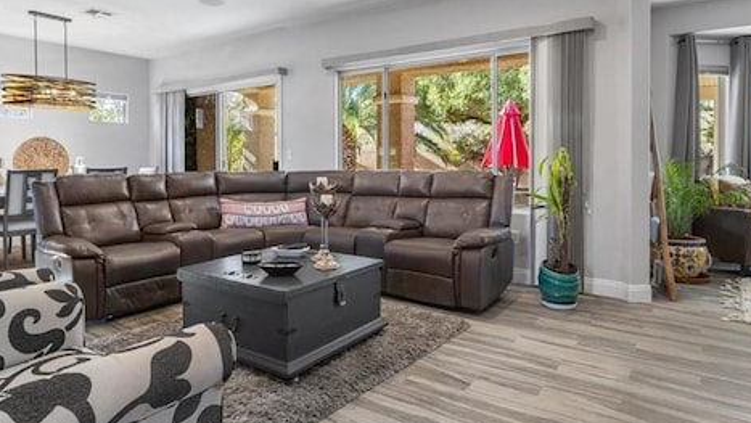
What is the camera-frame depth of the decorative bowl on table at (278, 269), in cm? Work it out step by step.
Edge pixels: (260, 268), (301, 268)
Real size across the view ≈ 23.7 cm
Apparent size = 301 − 260 = 41 px
Focal length ≈ 480 px
Depth = focal length × real size / apparent size = 480 × 23.7 / 41 = 277.5 cm
